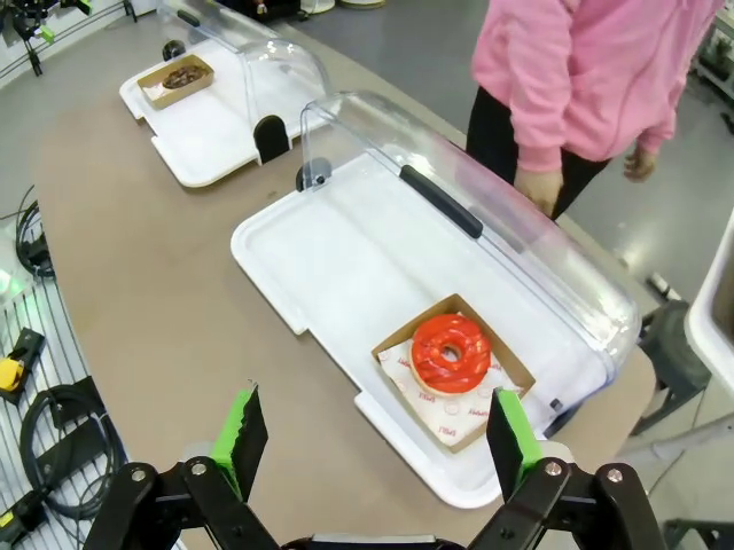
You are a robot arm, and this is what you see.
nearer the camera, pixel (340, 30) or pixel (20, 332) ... pixel (20, 332)
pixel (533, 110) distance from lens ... 49.0 cm
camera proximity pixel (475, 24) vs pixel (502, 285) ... pixel (502, 285)
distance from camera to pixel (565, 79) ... 45.9 cm
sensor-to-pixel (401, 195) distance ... 59.6 cm
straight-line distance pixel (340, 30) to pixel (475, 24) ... 105.7 cm
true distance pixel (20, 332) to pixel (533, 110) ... 96.2 cm
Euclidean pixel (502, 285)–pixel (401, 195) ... 19.6 cm
